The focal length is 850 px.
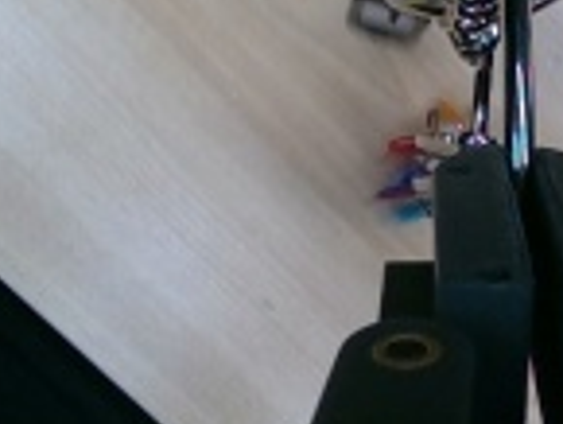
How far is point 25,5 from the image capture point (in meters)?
0.284

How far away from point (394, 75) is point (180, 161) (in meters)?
0.075

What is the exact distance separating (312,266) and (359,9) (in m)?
0.087

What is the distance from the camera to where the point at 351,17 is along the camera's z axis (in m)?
0.277

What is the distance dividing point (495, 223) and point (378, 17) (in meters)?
0.200

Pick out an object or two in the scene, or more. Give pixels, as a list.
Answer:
- coloured trinket [413,169]
- metal key ring [510,17]

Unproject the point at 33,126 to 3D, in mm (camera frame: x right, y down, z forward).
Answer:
(-77, -28, 288)

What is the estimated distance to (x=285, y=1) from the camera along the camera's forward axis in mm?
278

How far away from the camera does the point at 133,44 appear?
28.3cm

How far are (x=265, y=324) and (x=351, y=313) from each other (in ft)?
0.095

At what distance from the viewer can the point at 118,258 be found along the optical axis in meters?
0.292

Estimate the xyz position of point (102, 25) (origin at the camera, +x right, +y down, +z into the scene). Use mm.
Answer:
(-55, -60, 283)

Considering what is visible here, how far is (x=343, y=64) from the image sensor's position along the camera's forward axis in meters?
0.279

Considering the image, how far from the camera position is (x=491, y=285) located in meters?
0.076

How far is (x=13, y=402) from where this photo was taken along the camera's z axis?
0.302m
